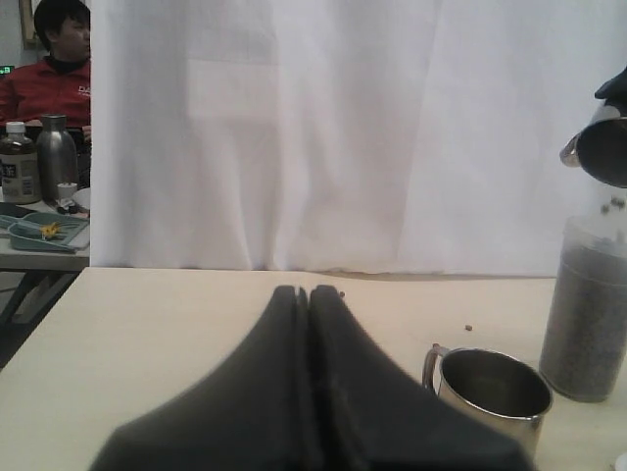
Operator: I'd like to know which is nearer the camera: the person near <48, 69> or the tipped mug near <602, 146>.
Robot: tipped mug
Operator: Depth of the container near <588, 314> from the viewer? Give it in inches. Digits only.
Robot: 18.2
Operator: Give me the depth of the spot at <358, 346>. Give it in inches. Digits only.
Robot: 3.4
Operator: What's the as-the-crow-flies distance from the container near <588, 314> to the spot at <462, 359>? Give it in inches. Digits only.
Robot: 5.9
